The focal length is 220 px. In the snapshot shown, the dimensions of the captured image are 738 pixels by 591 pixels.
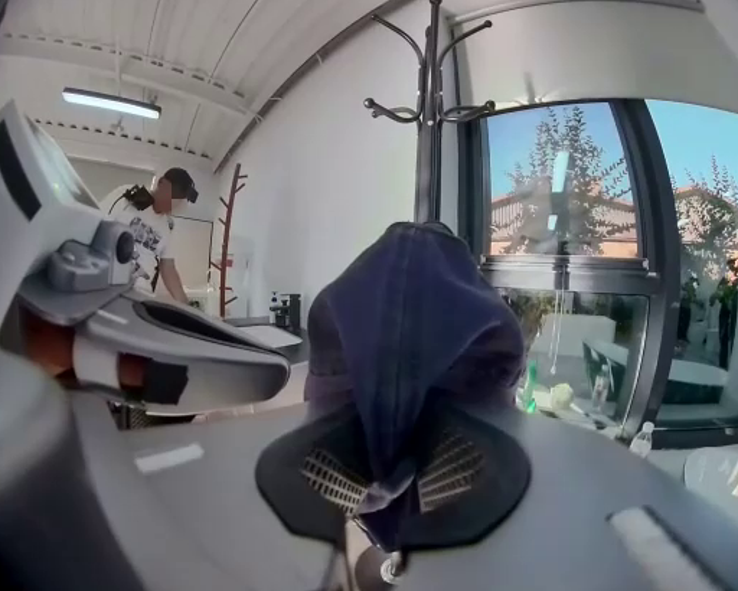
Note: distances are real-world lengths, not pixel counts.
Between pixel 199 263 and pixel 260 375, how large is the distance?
354.1 centimetres

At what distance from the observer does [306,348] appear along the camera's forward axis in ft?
2.683

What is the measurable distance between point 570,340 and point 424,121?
90.1cm

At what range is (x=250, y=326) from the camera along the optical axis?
107.2 cm

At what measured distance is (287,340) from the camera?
2.908ft

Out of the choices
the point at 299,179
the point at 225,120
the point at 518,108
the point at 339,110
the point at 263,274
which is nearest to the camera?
the point at 518,108

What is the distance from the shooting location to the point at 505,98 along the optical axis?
1.885 ft

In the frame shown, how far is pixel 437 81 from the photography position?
0.331 meters

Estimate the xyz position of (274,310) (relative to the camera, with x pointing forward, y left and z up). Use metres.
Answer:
(1.076, 0.477, -0.079)

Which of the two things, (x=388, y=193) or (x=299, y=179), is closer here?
(x=388, y=193)

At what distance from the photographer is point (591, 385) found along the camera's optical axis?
1.959 feet

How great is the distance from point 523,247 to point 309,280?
95.3cm

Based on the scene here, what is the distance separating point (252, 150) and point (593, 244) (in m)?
2.748

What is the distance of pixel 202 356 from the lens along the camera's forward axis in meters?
0.078

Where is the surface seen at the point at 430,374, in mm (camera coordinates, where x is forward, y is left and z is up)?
(78, -23, -30)

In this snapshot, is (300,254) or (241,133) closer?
(300,254)

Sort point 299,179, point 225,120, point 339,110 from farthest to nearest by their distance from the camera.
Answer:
point 225,120 → point 299,179 → point 339,110

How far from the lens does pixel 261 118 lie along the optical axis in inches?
73.37

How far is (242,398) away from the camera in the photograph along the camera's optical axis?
0.097 m

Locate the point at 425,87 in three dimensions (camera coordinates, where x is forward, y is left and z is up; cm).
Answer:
(34.0, -10.8, 44.6)

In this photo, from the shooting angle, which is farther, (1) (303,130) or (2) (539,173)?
(1) (303,130)

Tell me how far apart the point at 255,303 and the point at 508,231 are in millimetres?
1580

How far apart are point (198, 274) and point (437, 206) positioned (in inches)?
135.52
